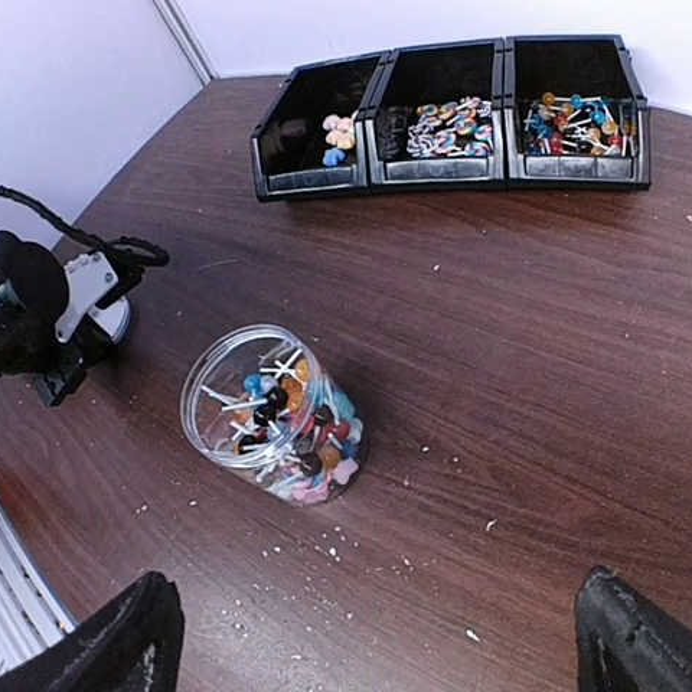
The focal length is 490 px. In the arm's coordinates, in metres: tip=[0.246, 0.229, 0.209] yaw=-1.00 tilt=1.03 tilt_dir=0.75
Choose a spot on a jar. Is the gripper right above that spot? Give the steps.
Jar: pixel (265, 414)
Spot straight below the gripper: (472, 619)
Gap right in the image ≈ -0.106 m
Gap up in the image ≈ 0.120 m
Image right, in the arm's axes = (cos(yaw), sin(yaw)) = (cos(-1.00), sin(-1.00)) = (0.540, -0.841)
Image up, in the arm's axes = (-sin(yaw), cos(yaw)) = (0.841, 0.540)
Move = gap right * image right + gap up * image up = -0.106 * (0.540, -0.841) + 0.120 * (0.841, 0.540) = (0.044, 0.154) m
Target = tip + move = (0.246, 0.229) + (0.044, 0.154) = (0.290, 0.383) m
Length of the move = sqrt(0.044^2 + 0.154^2) = 0.160 m
Lined up (within 0.02 m)? 0.160 >= 0.02, so no
